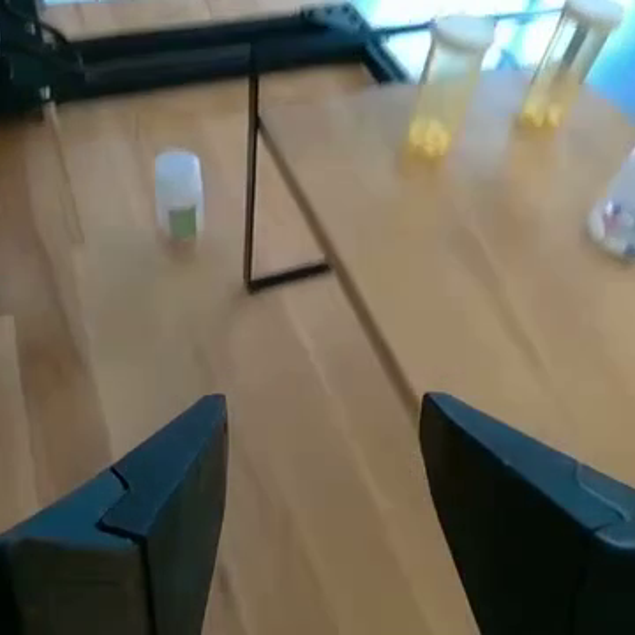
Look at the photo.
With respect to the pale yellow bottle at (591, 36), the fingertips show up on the left side of the frame.
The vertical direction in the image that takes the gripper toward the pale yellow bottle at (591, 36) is up.
